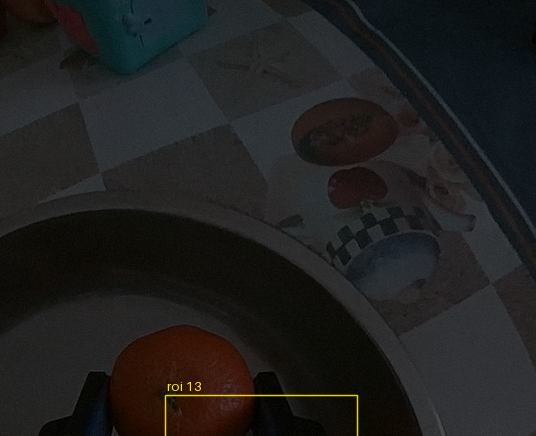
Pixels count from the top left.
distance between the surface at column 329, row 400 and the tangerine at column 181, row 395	0.063 metres
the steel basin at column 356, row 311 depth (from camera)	0.129 metres
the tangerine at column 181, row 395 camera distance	0.096 metres
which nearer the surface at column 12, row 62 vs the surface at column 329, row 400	the surface at column 329, row 400
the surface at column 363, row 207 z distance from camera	0.182 metres
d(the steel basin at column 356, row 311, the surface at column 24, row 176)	0.175 metres
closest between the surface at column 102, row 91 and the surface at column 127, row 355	the surface at column 127, row 355
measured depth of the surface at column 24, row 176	0.199 metres
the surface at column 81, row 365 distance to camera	0.152 metres
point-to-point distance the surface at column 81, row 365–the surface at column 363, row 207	0.133 metres
